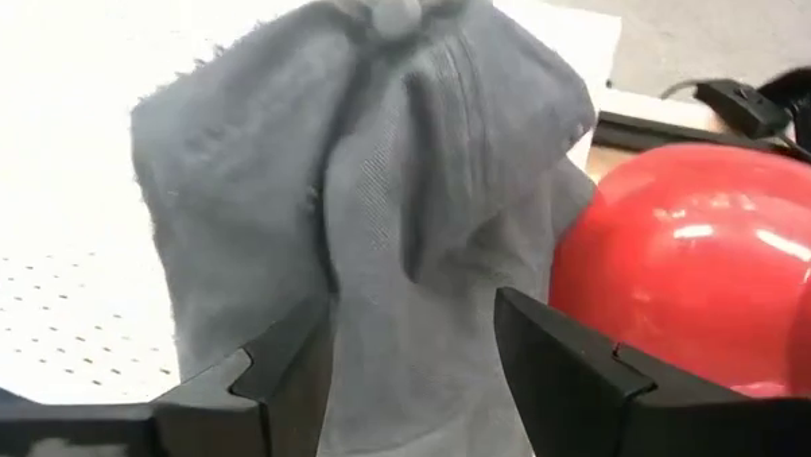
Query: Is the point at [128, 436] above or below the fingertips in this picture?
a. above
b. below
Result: b
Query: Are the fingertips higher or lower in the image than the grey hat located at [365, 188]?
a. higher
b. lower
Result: b
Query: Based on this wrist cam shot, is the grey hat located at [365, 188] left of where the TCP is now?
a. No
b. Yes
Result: b
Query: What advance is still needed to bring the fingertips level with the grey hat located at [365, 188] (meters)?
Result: 0.007 meters
